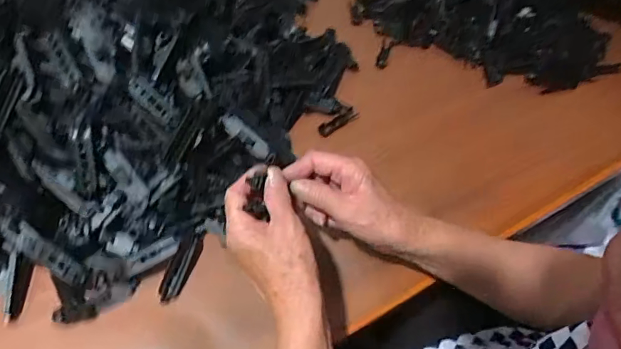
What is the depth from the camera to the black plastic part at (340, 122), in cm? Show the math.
Edge pixels: (318, 133), (355, 110)
Real span across the line of sight ≈ 5.4 cm
Span in pixels = √((355 - 318)² + (133 - 110)²) = 44 px
Focal length ≈ 470 px
Depth = focal length · real span / span in pixels = 470 · 5.4 / 44 = 57.7 cm
